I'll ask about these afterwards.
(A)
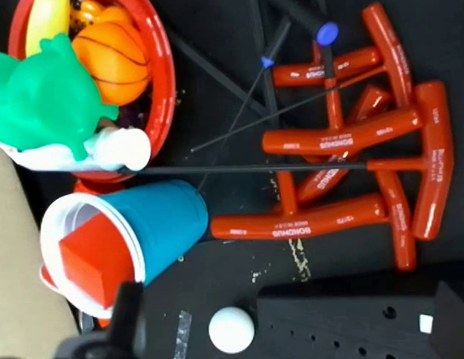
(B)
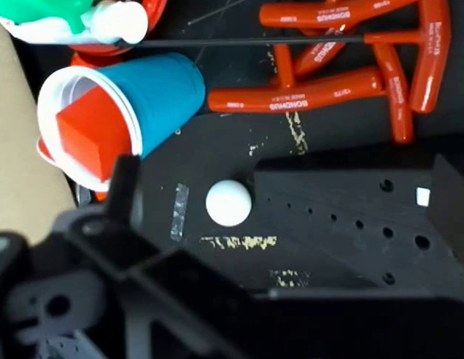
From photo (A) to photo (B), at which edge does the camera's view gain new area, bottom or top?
Bottom.
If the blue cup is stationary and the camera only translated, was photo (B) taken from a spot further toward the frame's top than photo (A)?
No.
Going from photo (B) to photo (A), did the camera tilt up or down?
Up.
